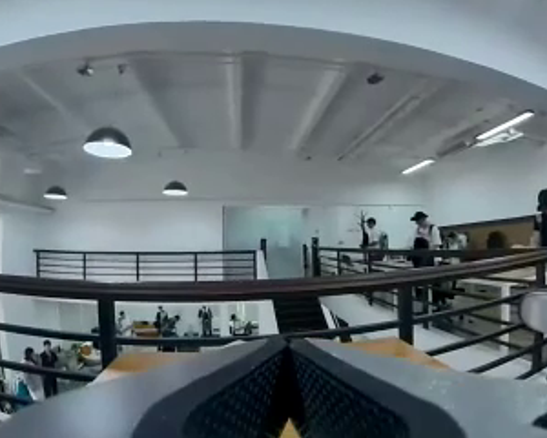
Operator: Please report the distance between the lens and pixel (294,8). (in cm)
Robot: 116.0
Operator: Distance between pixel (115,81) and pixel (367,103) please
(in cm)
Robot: 428.0
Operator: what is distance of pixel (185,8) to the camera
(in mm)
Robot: 1096
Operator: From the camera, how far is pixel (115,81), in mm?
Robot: 3680
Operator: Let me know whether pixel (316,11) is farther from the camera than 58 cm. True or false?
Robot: True
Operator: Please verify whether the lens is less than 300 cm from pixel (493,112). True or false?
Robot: False
